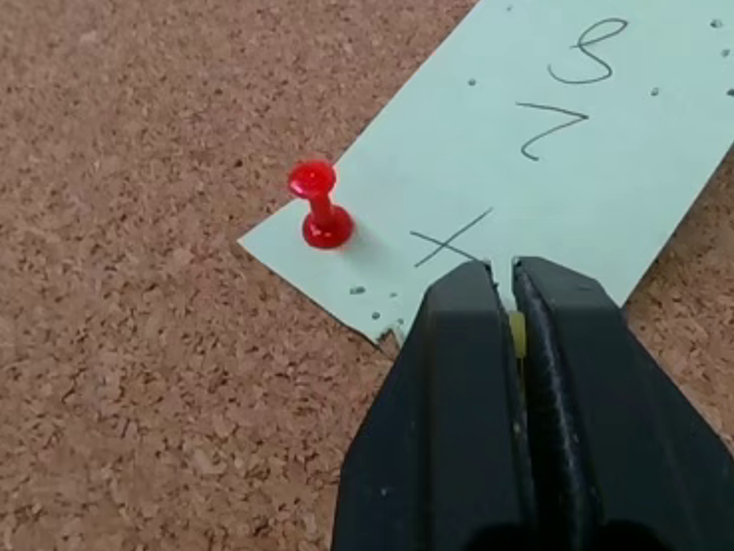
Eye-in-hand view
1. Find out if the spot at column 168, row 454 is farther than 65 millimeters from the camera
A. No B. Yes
B. Yes
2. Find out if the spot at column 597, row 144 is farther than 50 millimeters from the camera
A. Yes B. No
A. Yes
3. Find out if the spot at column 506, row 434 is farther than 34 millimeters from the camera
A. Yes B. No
A. Yes
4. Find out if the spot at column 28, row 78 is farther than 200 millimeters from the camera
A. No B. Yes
A. No
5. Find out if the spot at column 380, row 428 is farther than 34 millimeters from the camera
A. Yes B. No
A. Yes
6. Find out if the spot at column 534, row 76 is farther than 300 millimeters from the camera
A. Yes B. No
B. No
